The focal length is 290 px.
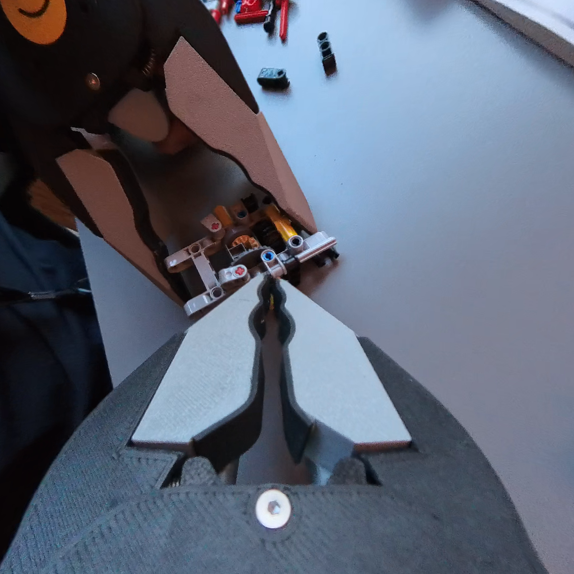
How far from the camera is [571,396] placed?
11.4cm

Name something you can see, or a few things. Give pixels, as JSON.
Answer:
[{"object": "yellow axle stub", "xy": [271, 301]}]

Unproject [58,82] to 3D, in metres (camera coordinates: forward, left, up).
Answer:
(0.126, 0.097, 0.085)

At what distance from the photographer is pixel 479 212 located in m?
0.14

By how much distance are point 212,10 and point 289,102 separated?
0.12 meters

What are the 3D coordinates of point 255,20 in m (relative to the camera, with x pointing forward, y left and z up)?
(0.236, 0.025, 0.198)

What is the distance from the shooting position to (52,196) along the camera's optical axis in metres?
0.90

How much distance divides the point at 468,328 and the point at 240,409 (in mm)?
112

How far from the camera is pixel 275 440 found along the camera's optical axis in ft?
0.48

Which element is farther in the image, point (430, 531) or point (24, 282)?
point (24, 282)

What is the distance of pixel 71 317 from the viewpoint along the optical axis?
0.24 meters

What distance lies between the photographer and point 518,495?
0.361ft

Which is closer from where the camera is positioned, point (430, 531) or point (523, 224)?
point (430, 531)

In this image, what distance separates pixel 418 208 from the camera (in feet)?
0.51

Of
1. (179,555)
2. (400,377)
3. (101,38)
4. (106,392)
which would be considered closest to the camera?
(179,555)

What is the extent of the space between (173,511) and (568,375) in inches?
5.72

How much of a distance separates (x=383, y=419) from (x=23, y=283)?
11.55 inches

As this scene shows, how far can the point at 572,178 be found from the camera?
13.5 centimetres
